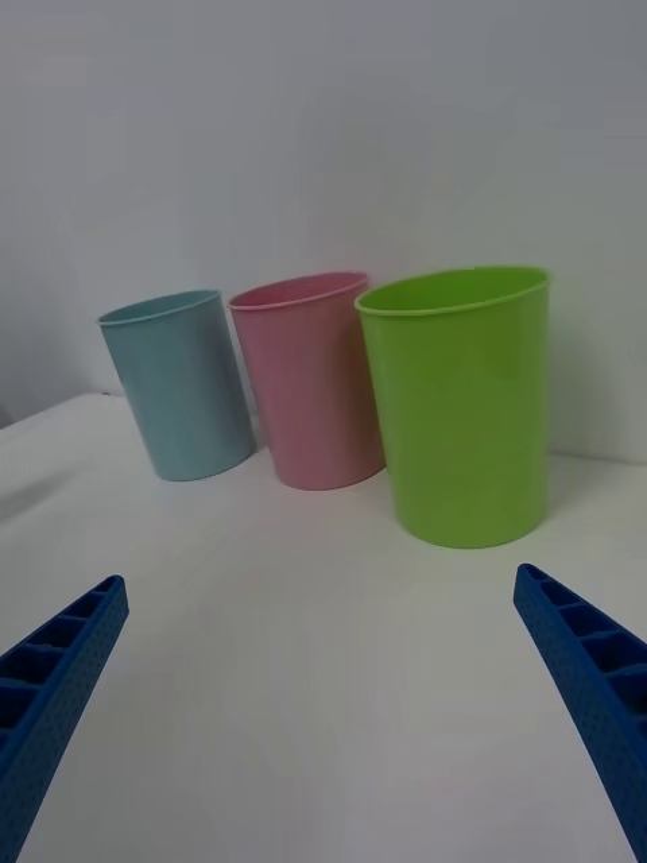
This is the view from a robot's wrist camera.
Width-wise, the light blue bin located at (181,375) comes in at 14.0 cm.
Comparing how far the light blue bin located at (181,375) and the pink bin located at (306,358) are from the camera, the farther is the light blue bin.
